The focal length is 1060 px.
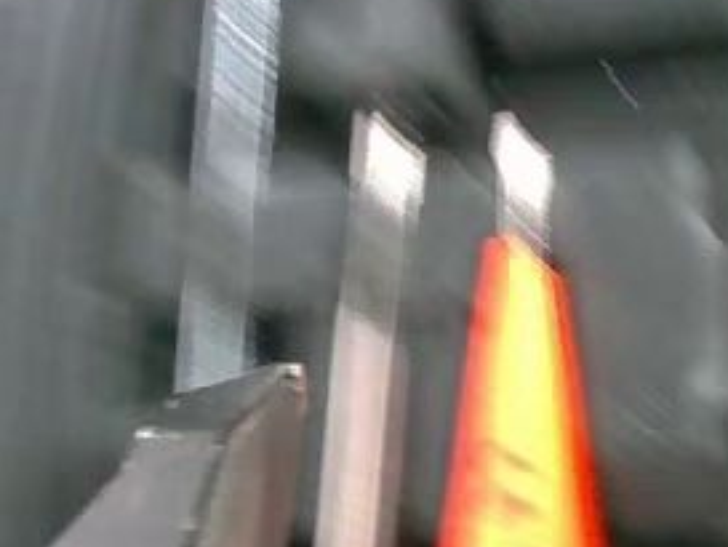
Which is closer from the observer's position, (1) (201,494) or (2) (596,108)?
(1) (201,494)

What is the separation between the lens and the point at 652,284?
5.10 inches

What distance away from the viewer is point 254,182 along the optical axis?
0.16m

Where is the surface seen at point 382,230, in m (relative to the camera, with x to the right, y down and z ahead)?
(0.003, -0.006, 0.145)

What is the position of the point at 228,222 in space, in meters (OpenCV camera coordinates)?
(-0.019, -0.007, 0.153)

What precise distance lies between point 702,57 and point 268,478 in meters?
0.10

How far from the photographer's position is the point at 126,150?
0.16 meters

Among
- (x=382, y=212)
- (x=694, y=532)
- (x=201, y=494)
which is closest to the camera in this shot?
(x=201, y=494)

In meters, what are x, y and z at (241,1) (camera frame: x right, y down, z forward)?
(-0.019, -0.043, 0.173)

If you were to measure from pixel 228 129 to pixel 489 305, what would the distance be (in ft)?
0.17

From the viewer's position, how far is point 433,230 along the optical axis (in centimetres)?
14.2

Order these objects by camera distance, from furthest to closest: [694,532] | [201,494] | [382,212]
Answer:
[382,212], [694,532], [201,494]

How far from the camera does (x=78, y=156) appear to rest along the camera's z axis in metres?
0.16

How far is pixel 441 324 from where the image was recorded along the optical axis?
13.7 centimetres

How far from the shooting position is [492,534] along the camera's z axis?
11.6 centimetres

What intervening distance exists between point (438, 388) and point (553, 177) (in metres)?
0.03

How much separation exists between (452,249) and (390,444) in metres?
0.03

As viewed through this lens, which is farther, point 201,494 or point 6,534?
point 6,534

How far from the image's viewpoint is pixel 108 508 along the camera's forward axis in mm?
74

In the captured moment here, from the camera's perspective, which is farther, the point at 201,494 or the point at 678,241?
the point at 678,241

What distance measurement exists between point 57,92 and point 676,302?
0.10 meters

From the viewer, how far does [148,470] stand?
3.04 inches
